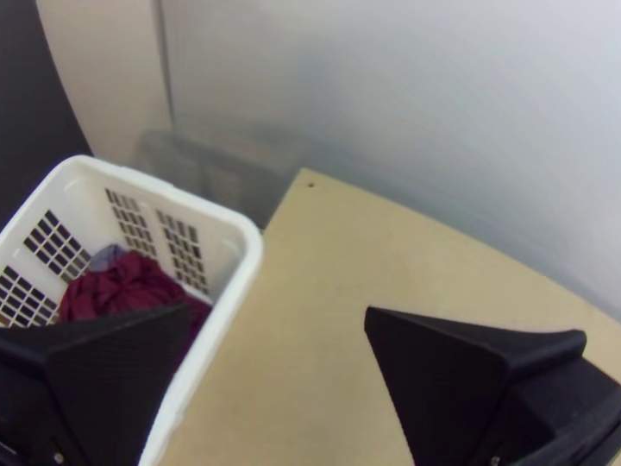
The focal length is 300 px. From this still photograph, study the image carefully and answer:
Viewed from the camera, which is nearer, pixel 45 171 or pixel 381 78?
pixel 381 78

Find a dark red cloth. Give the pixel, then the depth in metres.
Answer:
[121,289], 0.450 metres

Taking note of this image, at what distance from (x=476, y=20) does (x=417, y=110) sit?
17.9 centimetres

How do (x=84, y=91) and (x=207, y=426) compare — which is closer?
(x=207, y=426)

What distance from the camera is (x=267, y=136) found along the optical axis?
573mm

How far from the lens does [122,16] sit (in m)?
0.426

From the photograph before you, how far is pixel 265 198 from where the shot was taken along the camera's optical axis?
2.394ft

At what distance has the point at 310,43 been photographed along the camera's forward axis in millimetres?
390

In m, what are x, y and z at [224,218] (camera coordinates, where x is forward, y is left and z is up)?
(0.349, 0.103, 0.017)

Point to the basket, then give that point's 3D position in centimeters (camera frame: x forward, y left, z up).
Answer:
[247,259], at (32.4, 7.0, -2.9)

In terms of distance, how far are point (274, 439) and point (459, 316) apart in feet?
0.843

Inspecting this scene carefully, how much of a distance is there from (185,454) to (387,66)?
0.539m

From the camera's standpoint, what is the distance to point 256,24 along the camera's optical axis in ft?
1.275

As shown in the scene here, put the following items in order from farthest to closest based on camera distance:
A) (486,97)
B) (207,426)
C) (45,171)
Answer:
(45,171) > (486,97) > (207,426)

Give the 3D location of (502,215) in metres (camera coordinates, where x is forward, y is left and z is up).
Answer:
(0.483, -0.369, 0.035)

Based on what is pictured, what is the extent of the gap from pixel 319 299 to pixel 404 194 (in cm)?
31.6

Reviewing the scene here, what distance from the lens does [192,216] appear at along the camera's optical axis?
36.5 centimetres

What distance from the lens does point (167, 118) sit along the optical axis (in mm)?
642

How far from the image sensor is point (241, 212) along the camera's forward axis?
0.821 metres
